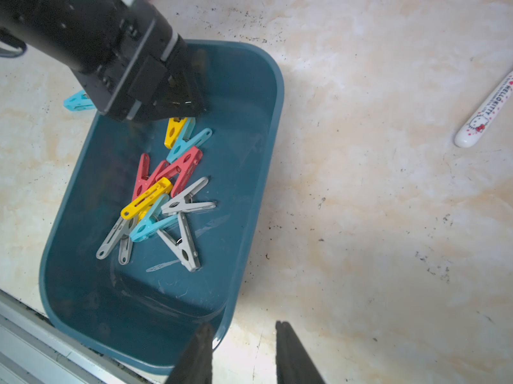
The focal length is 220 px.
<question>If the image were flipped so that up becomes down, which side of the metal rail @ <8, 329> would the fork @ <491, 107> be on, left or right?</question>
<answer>Right.</answer>
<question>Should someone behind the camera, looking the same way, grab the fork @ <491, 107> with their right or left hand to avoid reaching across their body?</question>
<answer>Right.</answer>
